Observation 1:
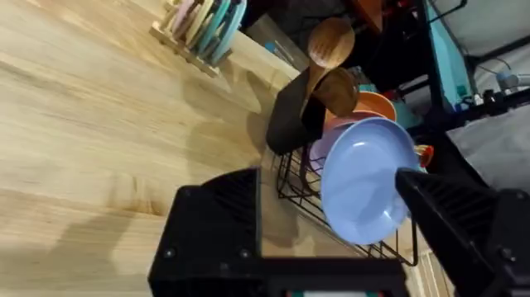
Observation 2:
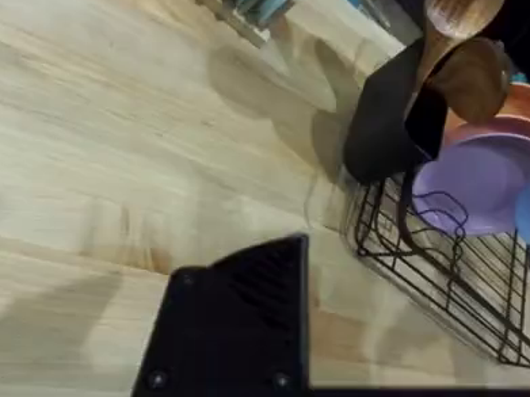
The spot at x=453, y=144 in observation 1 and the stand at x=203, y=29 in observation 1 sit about 2047mm from each other.
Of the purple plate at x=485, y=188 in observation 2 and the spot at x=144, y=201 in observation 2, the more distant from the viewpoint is the purple plate at x=485, y=188 in observation 2.
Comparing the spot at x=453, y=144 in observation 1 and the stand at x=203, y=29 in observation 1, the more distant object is the spot at x=453, y=144 in observation 1.
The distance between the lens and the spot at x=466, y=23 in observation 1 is 2802mm.
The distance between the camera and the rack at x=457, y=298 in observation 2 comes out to 653mm.
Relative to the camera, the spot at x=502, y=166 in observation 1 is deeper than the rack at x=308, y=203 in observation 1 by 1412mm.
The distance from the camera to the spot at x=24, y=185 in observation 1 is 319mm.
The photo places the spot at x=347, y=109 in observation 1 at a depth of 414mm.
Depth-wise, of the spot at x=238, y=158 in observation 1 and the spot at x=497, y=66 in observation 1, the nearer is the spot at x=238, y=158 in observation 1.
